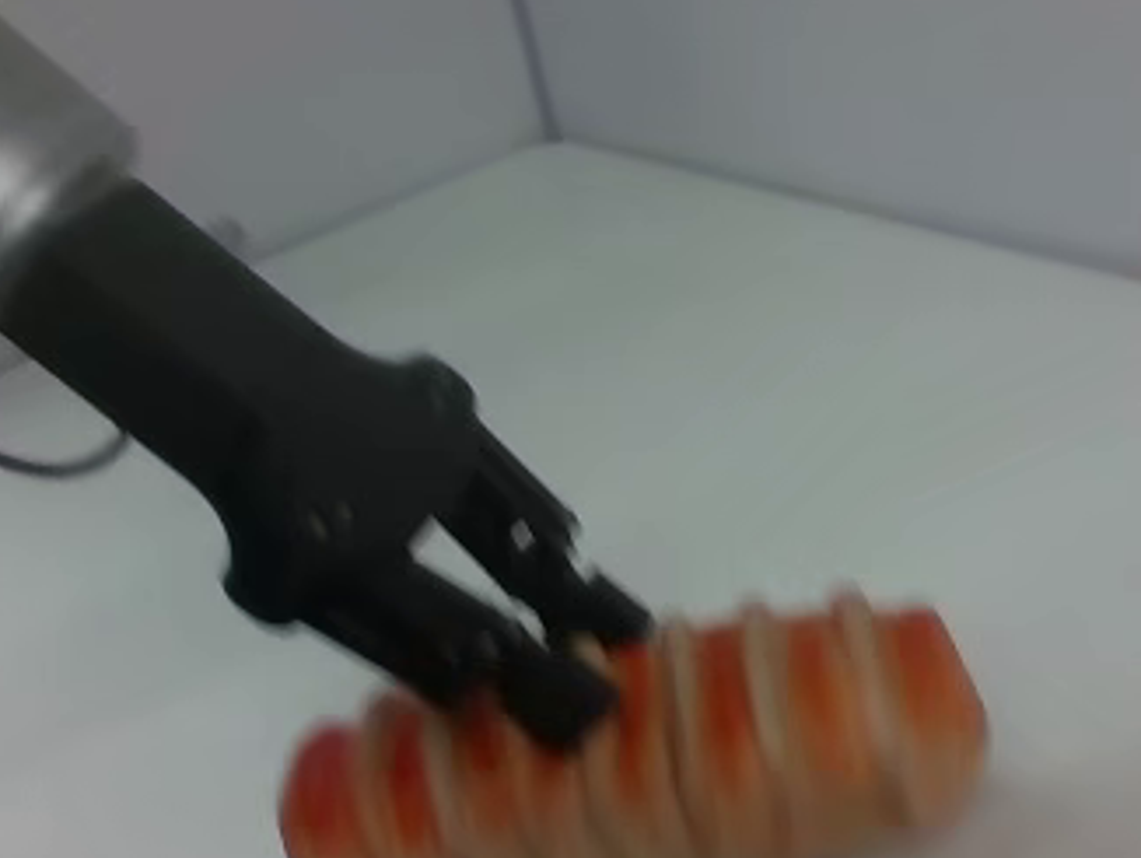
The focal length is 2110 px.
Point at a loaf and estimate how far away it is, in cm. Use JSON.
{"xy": [645, 754], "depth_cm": 41.8}
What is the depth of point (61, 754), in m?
0.60
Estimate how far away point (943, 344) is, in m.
0.67
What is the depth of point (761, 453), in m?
0.64
